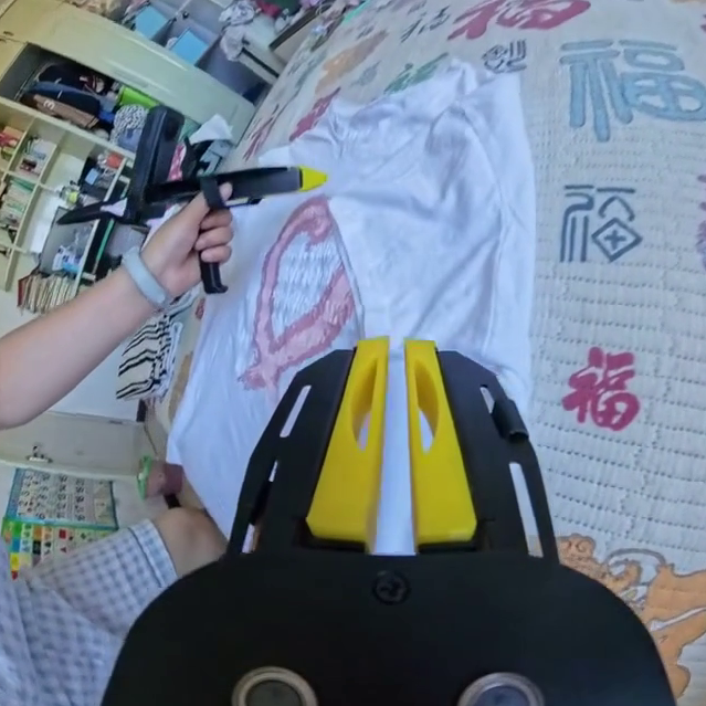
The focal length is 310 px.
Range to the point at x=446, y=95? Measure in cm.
28
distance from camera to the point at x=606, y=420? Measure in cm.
14
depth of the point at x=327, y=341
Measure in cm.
32
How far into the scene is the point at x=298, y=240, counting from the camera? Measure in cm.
41
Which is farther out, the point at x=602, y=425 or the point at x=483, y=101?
point at x=483, y=101
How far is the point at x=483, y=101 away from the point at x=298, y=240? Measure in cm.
28
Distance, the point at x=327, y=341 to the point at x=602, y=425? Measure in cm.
25
